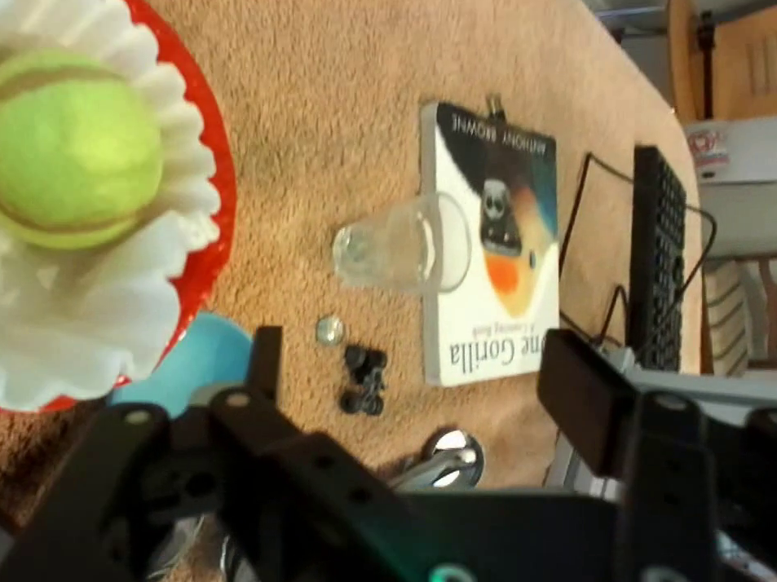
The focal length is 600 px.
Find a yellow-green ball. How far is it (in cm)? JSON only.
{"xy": [61, 156], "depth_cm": 17.7}
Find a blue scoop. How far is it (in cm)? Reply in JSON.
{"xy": [206, 360], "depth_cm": 26.7}
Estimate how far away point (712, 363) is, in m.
1.991
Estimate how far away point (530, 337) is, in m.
0.457
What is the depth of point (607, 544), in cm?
8.5
